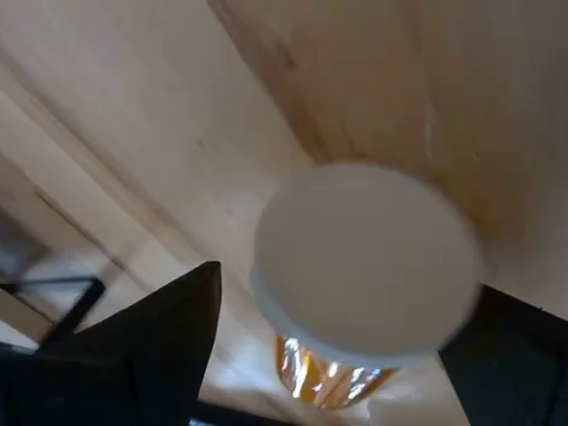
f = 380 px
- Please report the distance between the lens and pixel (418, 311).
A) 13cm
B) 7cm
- B
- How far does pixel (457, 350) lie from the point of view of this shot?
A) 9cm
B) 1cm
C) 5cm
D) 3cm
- A
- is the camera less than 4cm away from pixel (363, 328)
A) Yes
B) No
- B
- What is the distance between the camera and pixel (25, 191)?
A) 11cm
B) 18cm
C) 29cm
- B
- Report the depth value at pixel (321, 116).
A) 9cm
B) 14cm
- A
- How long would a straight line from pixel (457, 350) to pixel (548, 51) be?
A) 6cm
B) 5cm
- A
